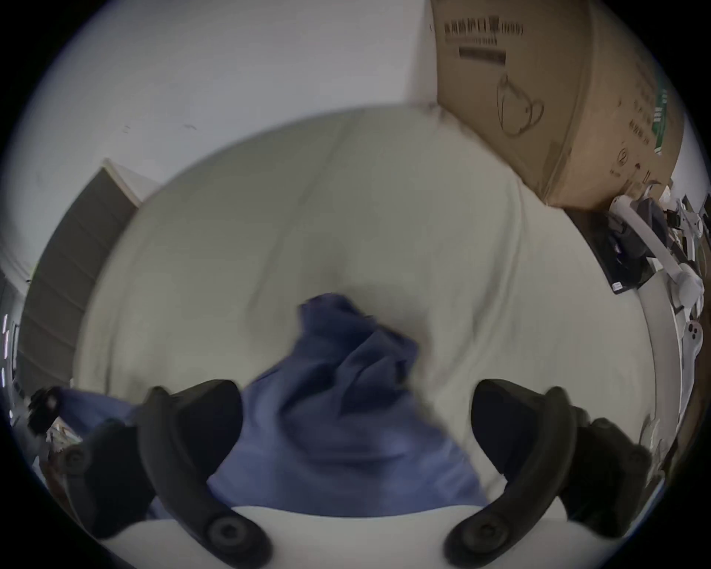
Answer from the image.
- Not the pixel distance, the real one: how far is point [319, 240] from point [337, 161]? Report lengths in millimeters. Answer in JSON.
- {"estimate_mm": 196}
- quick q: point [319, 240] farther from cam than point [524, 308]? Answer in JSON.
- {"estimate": true}
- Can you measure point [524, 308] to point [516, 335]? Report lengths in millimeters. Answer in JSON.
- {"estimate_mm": 32}
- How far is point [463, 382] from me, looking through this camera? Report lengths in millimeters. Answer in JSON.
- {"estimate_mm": 144}
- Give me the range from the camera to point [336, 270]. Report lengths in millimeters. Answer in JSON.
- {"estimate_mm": 216}
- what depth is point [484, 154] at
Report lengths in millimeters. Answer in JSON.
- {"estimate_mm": 301}
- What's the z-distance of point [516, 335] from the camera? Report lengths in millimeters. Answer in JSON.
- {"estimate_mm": 152}
